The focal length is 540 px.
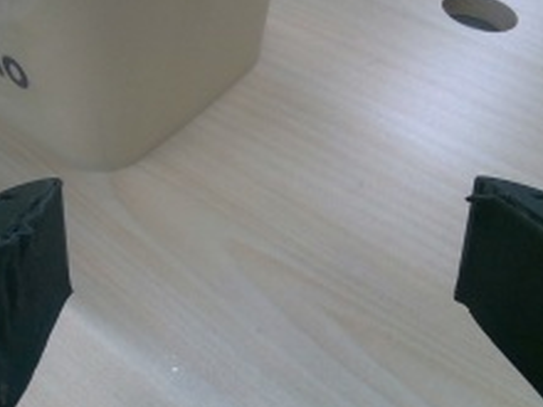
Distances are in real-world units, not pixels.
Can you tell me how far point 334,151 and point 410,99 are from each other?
65 mm

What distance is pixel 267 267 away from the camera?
0.724 ft

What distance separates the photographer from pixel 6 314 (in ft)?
0.23

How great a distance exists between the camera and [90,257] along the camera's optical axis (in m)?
0.21

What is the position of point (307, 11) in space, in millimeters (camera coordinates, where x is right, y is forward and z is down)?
(23, 347, -126)

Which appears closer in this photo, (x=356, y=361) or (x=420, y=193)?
(x=356, y=361)

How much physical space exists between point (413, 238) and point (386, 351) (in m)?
0.06

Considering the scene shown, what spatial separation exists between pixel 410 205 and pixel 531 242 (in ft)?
0.56

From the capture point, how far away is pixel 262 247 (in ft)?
0.74

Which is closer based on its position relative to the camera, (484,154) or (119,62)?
(119,62)

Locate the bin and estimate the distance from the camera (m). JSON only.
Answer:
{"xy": [149, 30], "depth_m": 0.198}

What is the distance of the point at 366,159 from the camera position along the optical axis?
267mm

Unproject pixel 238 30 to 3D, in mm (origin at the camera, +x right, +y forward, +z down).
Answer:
(-16, 257, -85)

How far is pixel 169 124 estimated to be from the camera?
0.25m

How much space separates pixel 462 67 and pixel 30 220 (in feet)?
0.99

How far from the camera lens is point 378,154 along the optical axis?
27.1 cm

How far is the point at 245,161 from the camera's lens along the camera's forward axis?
10.07 inches

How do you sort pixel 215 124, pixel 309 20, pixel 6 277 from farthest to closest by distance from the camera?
1. pixel 309 20
2. pixel 215 124
3. pixel 6 277
